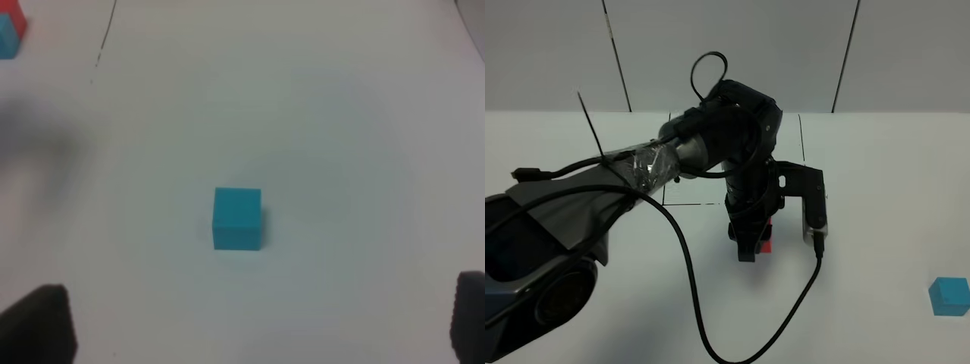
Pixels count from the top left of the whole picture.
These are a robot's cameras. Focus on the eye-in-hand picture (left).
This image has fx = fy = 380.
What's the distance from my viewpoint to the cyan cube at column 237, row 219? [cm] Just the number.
34
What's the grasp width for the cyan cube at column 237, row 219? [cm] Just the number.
4
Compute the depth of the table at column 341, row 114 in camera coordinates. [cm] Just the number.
48
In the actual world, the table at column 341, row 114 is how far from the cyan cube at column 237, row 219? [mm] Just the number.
220
